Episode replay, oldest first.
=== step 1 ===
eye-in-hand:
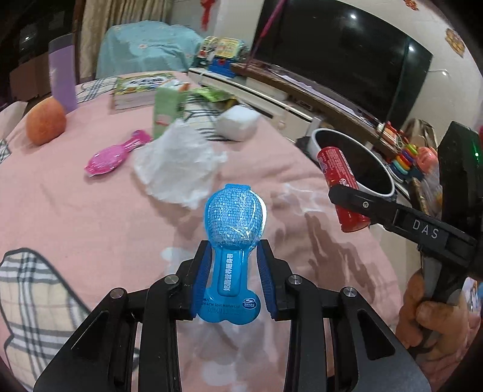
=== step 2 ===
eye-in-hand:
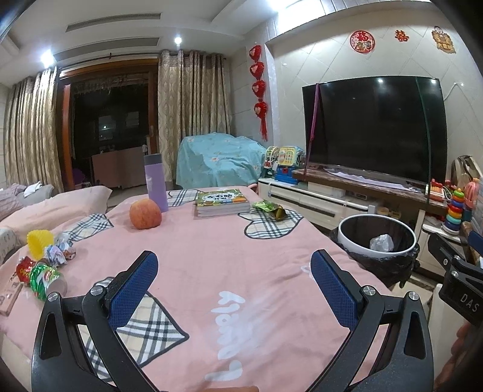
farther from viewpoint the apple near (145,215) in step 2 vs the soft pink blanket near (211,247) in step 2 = the apple
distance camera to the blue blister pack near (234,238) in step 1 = 114 mm
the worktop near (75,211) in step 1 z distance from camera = 143 mm
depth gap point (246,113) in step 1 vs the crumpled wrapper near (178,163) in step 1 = 127 mm
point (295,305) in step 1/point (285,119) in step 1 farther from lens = point (285,119) in step 1
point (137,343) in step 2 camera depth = 149 mm
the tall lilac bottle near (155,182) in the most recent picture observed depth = 561 mm
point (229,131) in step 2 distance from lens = 2771 mm
